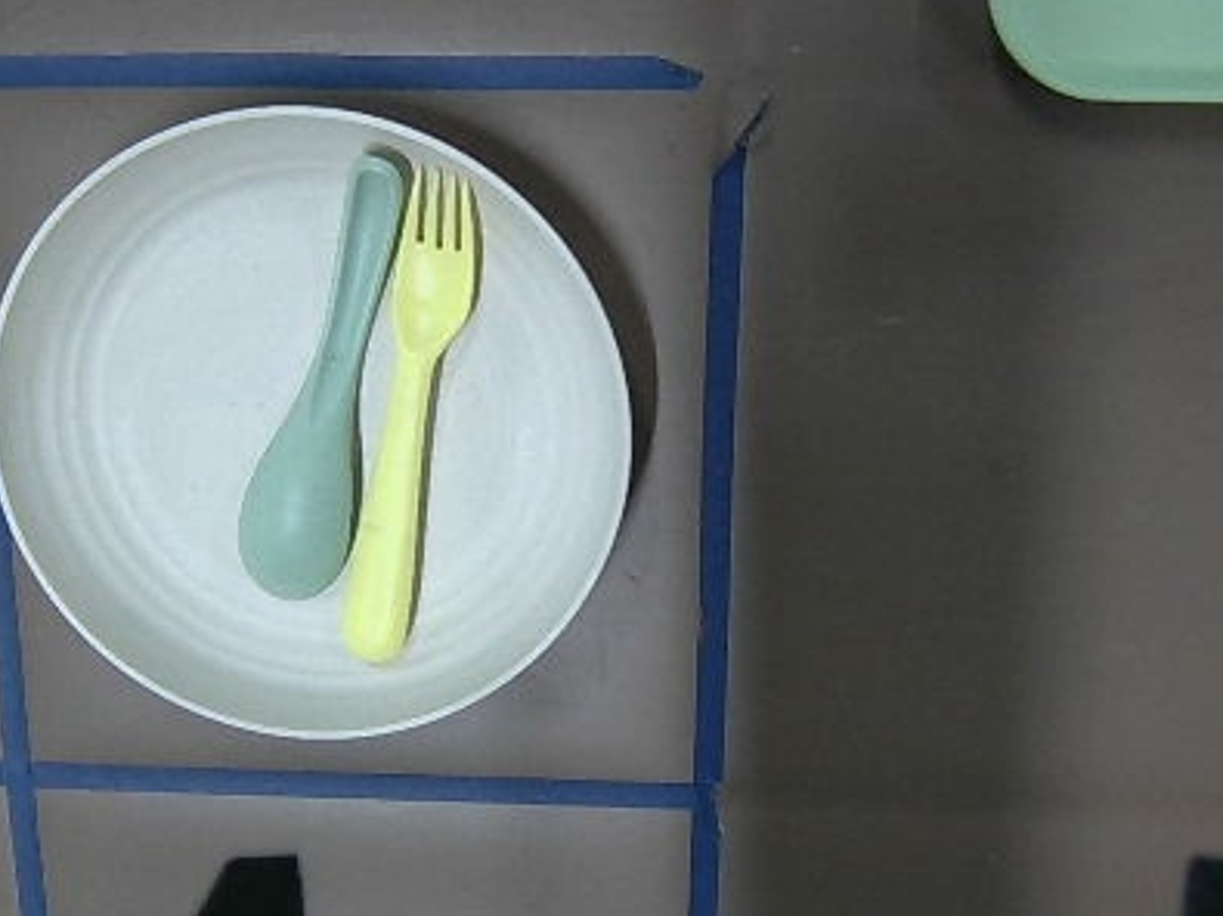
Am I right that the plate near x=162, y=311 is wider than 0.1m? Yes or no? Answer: yes
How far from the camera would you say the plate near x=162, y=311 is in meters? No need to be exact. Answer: 0.47m
